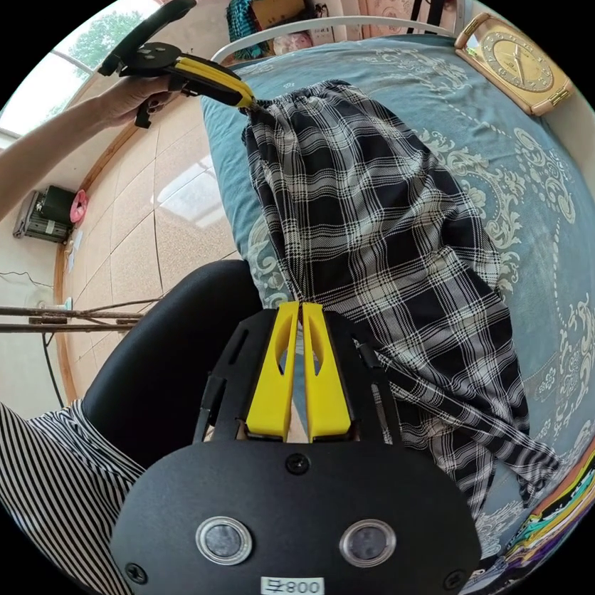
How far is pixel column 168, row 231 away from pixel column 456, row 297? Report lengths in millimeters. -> 1254 millimeters.
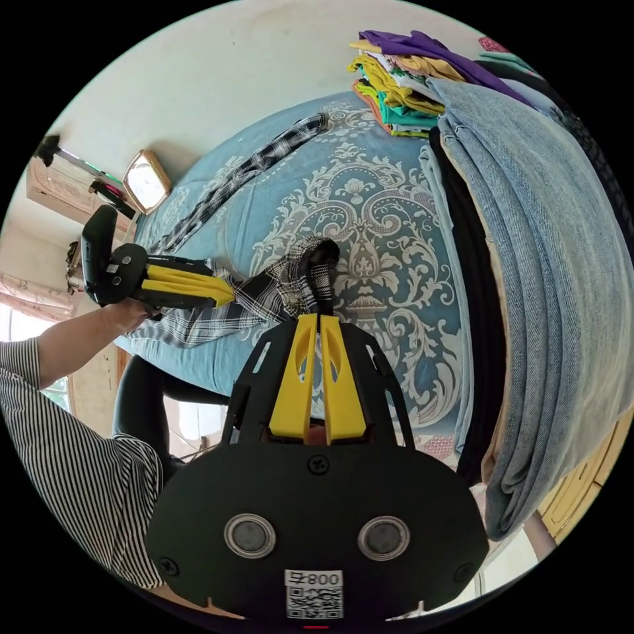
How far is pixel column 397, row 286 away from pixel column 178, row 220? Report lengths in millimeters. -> 768 millimeters.
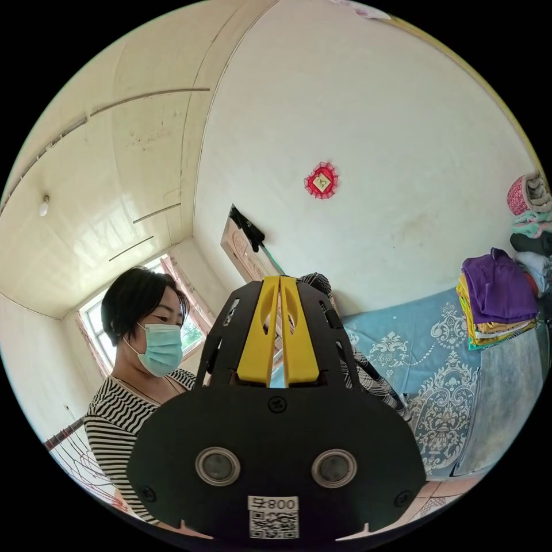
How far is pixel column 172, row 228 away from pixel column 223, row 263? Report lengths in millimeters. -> 1306 millimeters.
